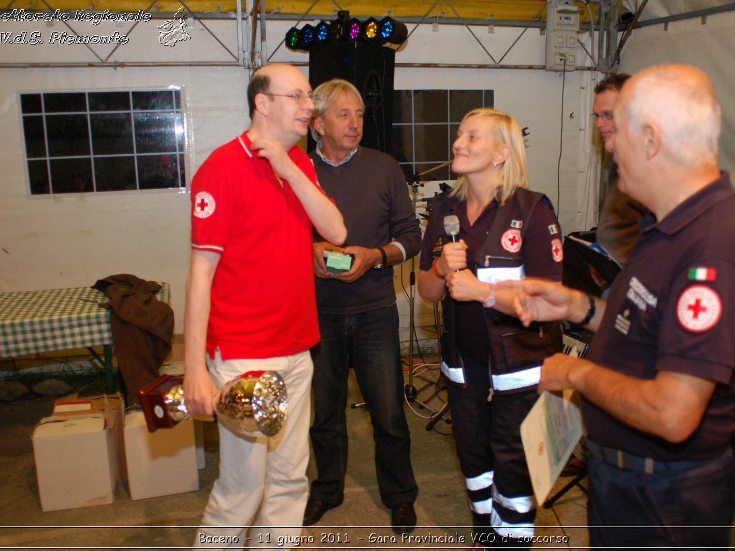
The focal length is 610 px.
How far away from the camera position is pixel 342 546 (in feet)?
9.83

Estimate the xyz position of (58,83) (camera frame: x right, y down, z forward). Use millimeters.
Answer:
(-2668, -1660, 5355)

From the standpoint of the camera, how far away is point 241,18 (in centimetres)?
531

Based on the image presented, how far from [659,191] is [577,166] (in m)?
5.41

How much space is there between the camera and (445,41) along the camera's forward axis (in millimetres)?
5849

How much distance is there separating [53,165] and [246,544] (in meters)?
4.05

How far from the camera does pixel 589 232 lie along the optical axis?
4608 millimetres

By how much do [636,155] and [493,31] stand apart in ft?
16.7

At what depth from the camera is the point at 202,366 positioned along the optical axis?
2049 mm

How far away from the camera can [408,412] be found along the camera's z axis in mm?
4673

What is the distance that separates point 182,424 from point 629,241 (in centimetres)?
264

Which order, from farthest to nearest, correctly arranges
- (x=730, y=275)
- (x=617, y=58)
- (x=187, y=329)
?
(x=617, y=58), (x=187, y=329), (x=730, y=275)

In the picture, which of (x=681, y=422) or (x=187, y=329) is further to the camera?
(x=187, y=329)

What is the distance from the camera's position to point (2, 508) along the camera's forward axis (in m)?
3.51

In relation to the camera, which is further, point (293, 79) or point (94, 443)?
point (94, 443)

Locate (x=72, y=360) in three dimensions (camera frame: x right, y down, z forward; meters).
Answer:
(-2.74, 0.79, 5.75)

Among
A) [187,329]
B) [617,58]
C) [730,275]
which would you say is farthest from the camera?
[617,58]

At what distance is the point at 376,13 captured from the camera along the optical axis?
545cm

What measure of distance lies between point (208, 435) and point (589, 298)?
313cm

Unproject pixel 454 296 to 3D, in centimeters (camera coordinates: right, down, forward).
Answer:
(31, 8, 221)

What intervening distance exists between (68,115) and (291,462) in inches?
175

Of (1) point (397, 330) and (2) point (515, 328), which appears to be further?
(1) point (397, 330)

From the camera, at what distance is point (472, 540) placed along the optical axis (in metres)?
3.03
